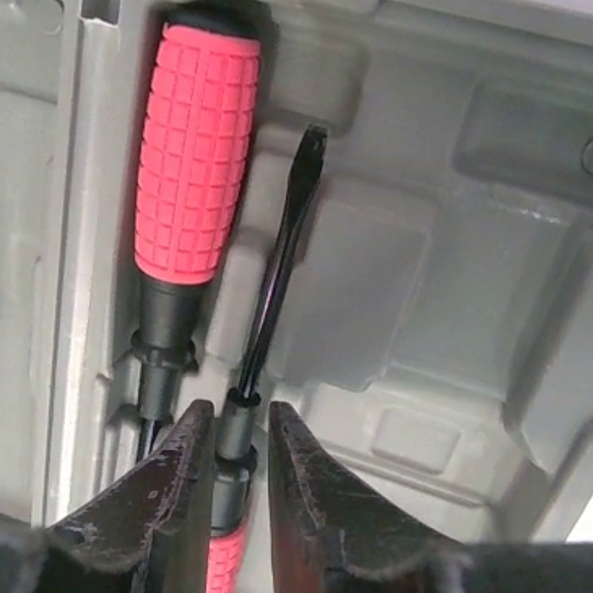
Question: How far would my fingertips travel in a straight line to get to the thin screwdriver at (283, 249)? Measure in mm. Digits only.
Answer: 39

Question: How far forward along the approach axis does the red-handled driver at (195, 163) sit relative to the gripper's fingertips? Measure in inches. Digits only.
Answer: 1.2

